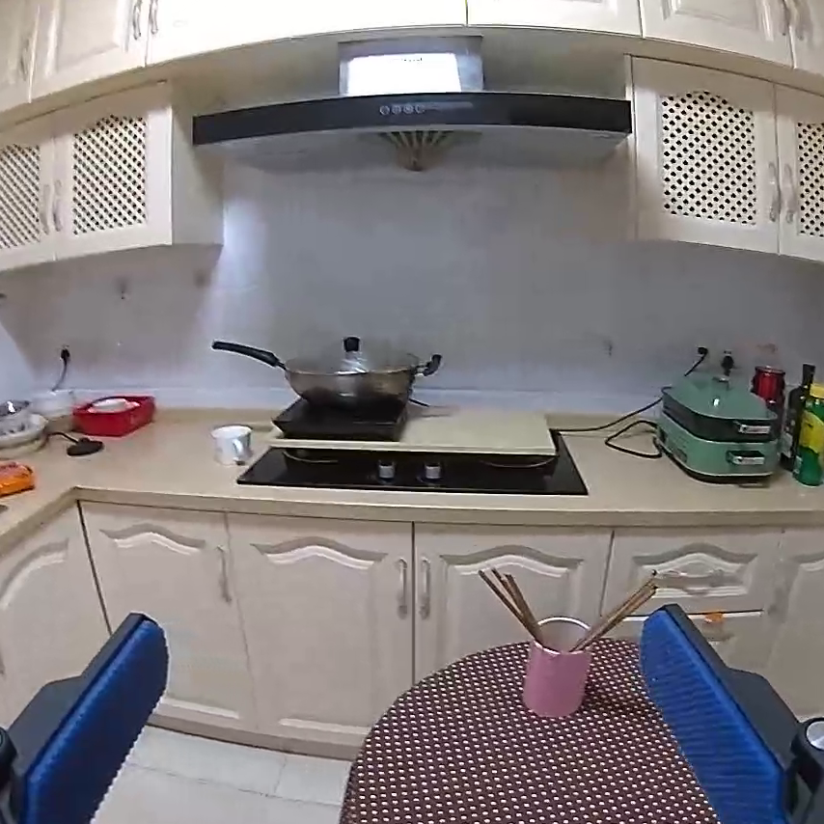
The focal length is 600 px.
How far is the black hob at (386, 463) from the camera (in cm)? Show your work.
True size ≈ 75.3 cm
Opposite edges: (255, 463), (574, 463)
Apparent size = 574 − 255 = 319 px
Depth = focal length × true size ÷ apparent size = 600 × 75.3 ÷ 319 = 141.6 cm
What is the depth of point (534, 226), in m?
1.50
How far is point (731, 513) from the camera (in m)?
1.08
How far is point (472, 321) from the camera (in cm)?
160.5
